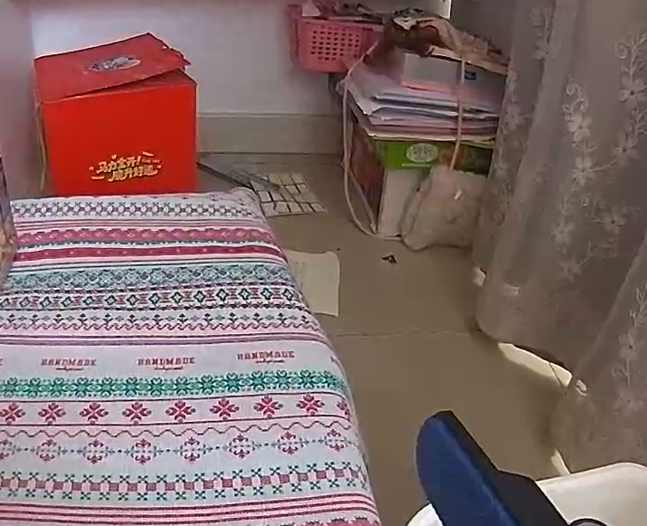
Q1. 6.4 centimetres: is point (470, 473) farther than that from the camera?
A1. Yep.

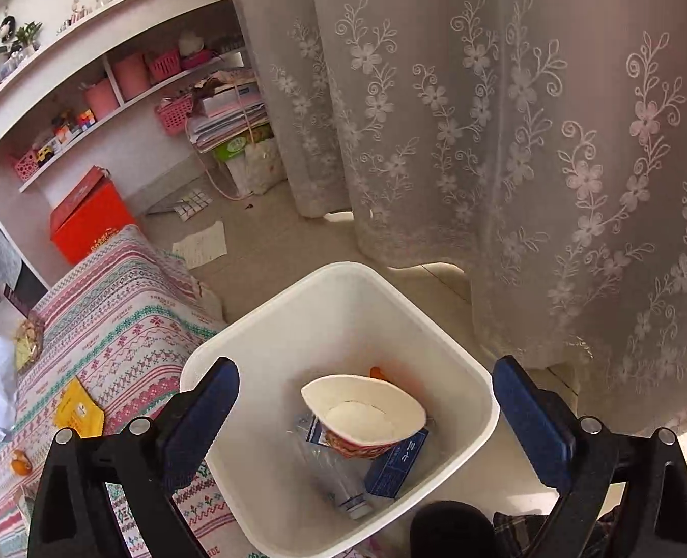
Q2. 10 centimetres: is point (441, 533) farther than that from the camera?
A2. Yep.

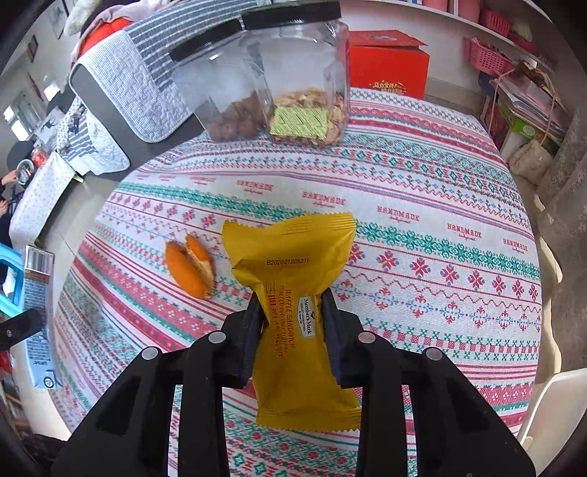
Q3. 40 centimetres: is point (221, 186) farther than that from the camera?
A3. Nope.

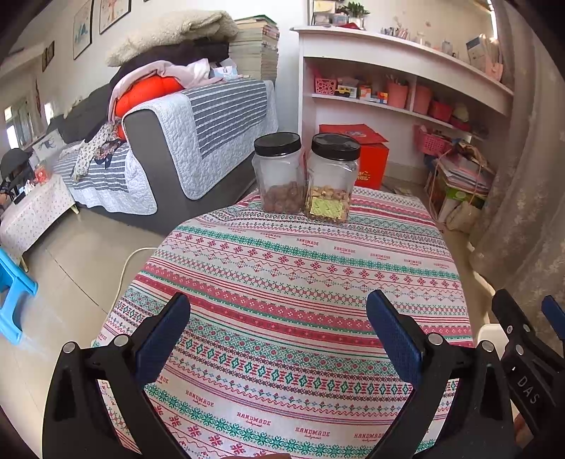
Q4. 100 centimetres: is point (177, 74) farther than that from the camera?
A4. Nope.

